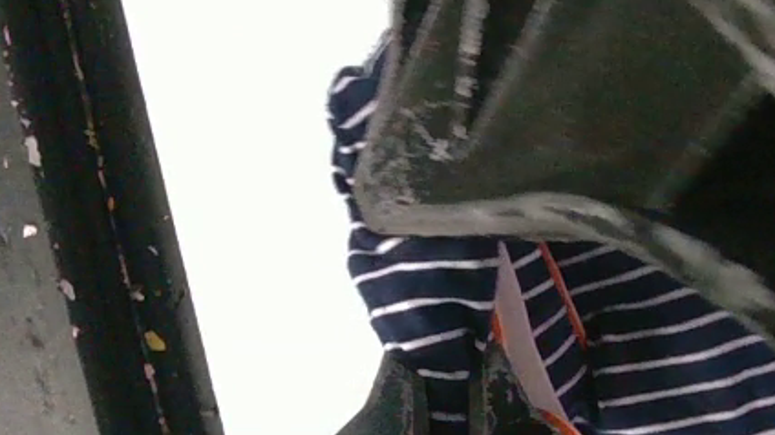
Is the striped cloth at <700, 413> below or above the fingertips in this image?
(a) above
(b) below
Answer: b
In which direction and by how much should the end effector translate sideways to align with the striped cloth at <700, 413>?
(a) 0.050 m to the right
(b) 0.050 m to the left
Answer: a
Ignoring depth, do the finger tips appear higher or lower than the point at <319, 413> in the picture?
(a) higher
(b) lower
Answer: a
